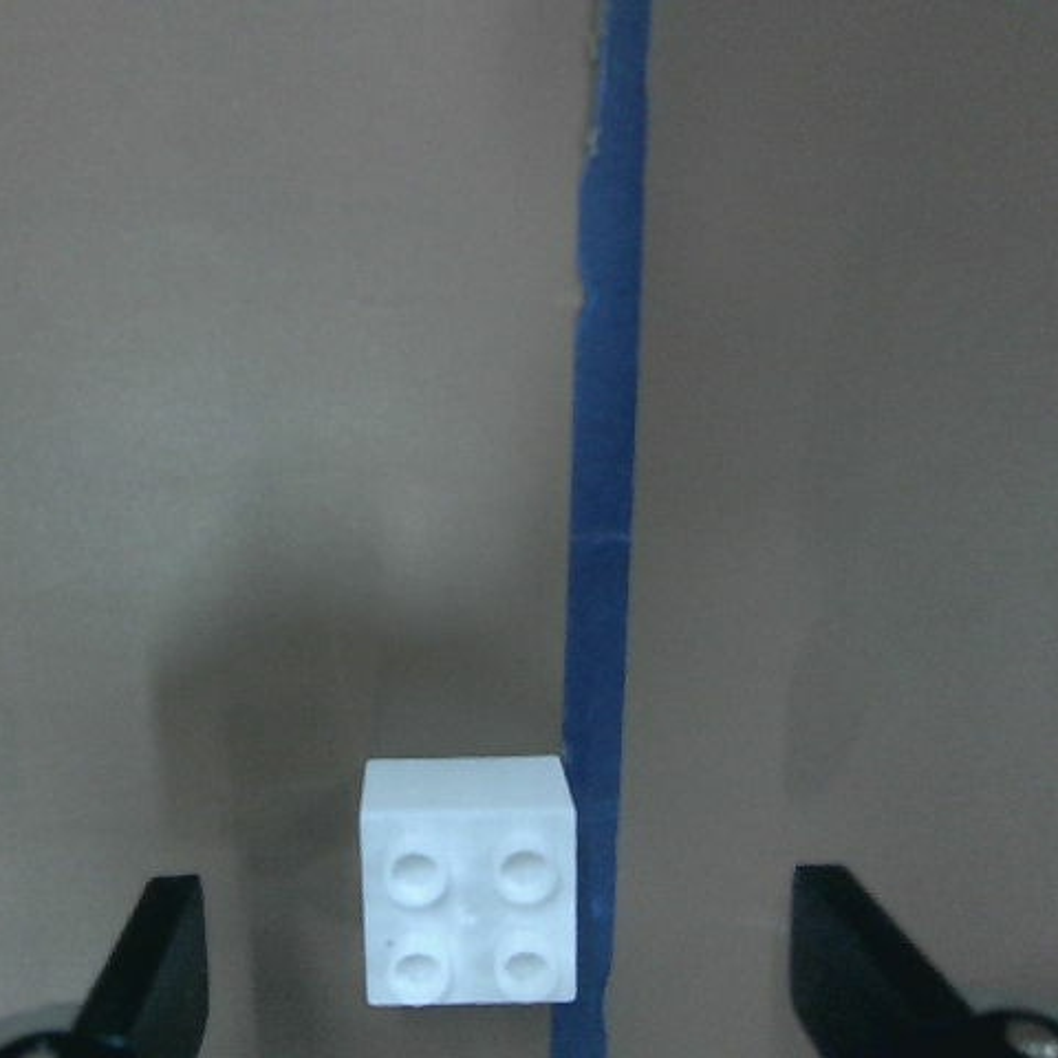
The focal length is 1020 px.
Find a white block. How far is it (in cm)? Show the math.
Position in the image: (466, 836)
Edges: (465, 758), (471, 1001)
Apparent size = sqrt((471 - 465)^2 + (1001 - 758)^2) = 243 px
Physical size: about 3.6 cm
Distance from the camera = focal length * physical size / apparent size = 1020 * 3.6 / 243 = 15.1 cm
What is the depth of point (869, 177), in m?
0.152
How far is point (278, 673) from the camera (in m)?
0.167
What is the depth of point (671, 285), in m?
0.155
